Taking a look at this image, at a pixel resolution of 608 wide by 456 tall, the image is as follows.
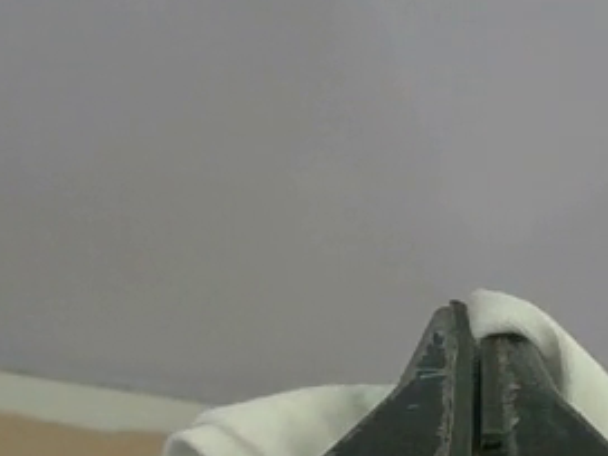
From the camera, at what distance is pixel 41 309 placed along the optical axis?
800 mm

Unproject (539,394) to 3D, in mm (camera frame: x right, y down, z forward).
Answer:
(26, 18, 102)

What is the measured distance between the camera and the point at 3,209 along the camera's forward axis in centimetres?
74.4

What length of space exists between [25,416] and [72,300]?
94mm

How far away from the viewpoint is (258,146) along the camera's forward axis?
0.687m

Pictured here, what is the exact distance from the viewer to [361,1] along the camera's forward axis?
61.4 cm

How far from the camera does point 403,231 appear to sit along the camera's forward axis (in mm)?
720

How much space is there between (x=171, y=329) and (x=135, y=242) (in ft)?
0.290

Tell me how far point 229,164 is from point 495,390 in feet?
1.973

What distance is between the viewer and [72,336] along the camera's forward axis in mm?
816

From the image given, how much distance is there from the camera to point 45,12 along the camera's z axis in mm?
644

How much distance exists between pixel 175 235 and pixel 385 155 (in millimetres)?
172

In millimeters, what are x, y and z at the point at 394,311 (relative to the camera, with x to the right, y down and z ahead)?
(74, 66, 768)

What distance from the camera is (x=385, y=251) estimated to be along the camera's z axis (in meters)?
0.731

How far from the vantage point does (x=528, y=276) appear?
2.400 feet

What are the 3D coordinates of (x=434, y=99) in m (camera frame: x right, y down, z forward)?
(0.090, -0.087, 0.650)
